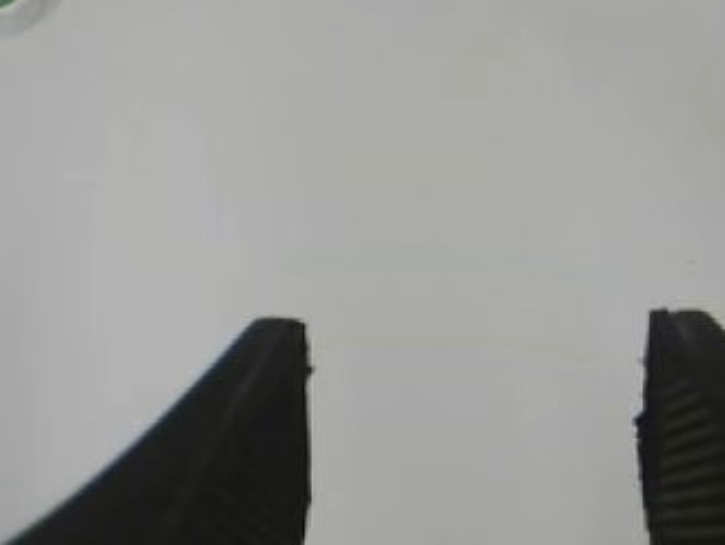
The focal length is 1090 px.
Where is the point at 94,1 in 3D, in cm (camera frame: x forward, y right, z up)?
(47.1, -11.3, 11.5)

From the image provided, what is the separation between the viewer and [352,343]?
0.383 metres

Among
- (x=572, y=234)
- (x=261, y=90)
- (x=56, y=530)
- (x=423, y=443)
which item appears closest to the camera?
(x=56, y=530)

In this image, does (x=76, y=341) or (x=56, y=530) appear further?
(x=76, y=341)

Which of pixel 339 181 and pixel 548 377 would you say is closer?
pixel 548 377

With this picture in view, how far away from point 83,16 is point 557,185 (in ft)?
0.695

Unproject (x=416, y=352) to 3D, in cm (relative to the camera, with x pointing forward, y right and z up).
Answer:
(38.0, 1.9, -2.7)

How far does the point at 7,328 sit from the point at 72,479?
0.203ft

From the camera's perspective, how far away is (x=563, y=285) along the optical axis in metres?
0.389

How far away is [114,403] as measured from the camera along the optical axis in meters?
0.378

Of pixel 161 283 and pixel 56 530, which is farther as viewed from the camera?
pixel 161 283

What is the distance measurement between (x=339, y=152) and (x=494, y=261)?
0.252 feet

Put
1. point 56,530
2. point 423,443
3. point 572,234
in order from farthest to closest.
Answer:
point 572,234
point 423,443
point 56,530

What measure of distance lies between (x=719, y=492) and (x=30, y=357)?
0.329 metres

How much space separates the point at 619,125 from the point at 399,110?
0.088 m

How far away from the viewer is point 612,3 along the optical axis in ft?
1.498

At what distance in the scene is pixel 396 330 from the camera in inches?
15.14

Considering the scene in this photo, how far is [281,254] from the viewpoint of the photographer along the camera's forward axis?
0.403 meters

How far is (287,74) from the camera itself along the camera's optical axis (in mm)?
446

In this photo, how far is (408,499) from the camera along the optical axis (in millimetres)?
354

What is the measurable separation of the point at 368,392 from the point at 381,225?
6.6 cm

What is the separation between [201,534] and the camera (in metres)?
0.083

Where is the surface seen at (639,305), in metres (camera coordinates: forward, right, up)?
(0.382, 0.098, -0.012)
